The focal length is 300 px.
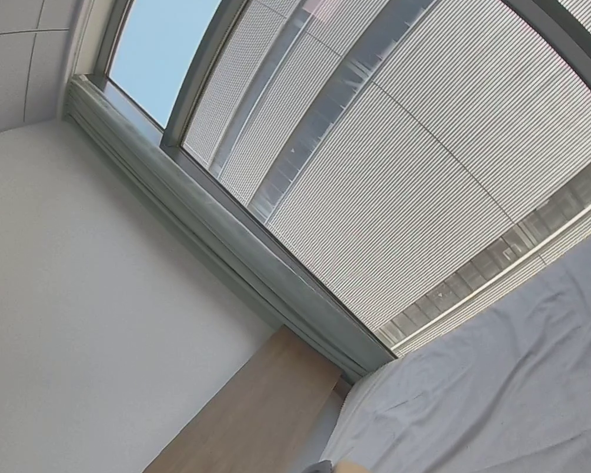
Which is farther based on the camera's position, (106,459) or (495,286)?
(495,286)

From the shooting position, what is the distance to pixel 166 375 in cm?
109.7

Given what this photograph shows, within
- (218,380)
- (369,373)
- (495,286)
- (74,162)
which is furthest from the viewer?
(74,162)

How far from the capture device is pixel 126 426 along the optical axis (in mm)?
874

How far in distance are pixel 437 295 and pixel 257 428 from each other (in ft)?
3.053

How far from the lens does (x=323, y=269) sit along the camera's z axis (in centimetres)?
146.7

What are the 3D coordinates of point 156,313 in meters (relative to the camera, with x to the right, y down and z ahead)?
(-0.626, 0.320, 1.281)

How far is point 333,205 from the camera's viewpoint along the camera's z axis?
53.11 inches

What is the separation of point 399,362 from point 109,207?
167.7 cm

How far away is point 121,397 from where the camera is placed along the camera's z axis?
0.946 meters

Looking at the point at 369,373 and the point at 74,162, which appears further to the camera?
the point at 74,162

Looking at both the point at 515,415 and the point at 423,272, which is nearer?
the point at 515,415

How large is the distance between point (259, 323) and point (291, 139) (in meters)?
0.903

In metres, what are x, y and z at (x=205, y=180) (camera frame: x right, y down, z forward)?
(-0.479, -0.303, 1.639)

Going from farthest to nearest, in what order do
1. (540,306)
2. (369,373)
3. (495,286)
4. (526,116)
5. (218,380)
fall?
(369,373) > (218,380) > (495,286) > (526,116) > (540,306)

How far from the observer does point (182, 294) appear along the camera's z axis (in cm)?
142.7

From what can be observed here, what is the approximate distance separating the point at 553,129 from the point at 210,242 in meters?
1.514

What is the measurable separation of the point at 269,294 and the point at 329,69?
1013 millimetres

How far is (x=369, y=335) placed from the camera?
1338 mm

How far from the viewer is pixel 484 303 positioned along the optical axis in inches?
41.85

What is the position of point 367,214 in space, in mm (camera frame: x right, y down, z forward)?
(299, -98, 1278)

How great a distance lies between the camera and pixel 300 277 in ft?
4.551

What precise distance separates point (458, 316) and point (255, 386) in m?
0.920
